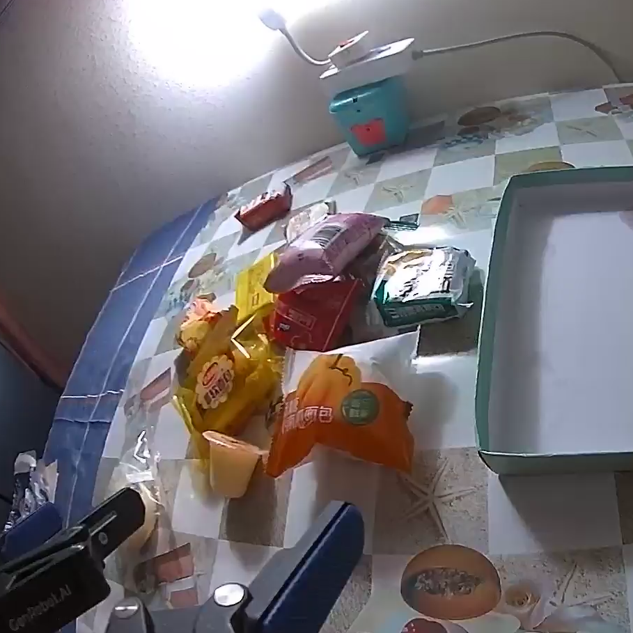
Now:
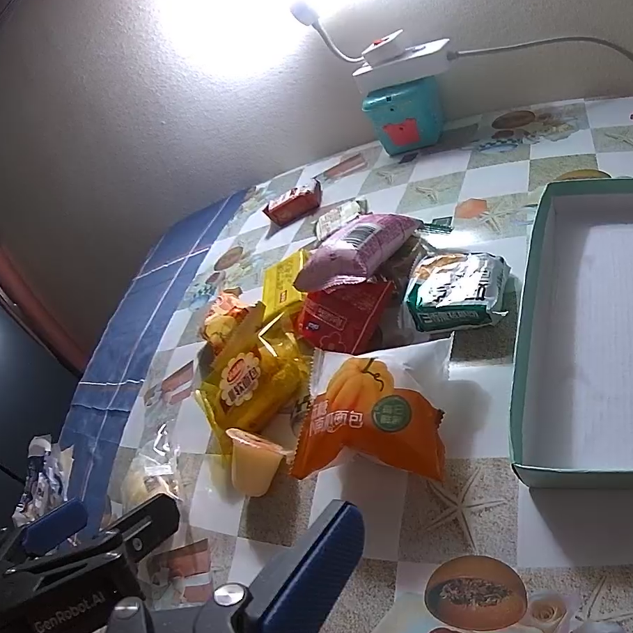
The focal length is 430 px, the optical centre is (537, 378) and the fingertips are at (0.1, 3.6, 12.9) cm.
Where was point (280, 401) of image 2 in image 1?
[255, 403]
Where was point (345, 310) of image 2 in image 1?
[314, 310]
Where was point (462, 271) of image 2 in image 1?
[428, 265]
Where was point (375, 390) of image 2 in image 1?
[343, 385]
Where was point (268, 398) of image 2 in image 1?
[243, 400]
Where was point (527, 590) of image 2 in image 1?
[500, 577]
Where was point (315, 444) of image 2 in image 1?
[287, 442]
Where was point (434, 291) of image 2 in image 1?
[400, 286]
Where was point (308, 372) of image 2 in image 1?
[281, 373]
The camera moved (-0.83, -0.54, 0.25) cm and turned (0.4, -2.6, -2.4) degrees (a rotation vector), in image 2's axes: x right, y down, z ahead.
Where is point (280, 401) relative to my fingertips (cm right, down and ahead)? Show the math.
Same point in image 1: (255, 403)
Lens distortion: too large to triangulate
Estimated depth ≈ 25.9 cm
Right of the camera ≈ -17.8 cm
Down from the camera ≈ 1.6 cm
Offset = (right, down, depth) − fingertips = (-17.8, 1.6, 25.9) − (0.1, 3.6, 12.9) = (-17.9, -2.0, 13.0) cm
Between the fingers? no
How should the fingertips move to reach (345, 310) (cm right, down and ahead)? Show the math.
Same point in image 1: (314, 310)
Lens distortion: too large to triangulate
Estimated depth ≈ 27.3 cm
Right of the camera ≈ -13.3 cm
Down from the camera ≈ -4.7 cm
Offset = (right, down, depth) − fingertips = (-13.3, -4.7, 27.3) − (0.1, 3.6, 12.9) = (-13.4, -8.3, 14.4) cm
Between the fingers? no
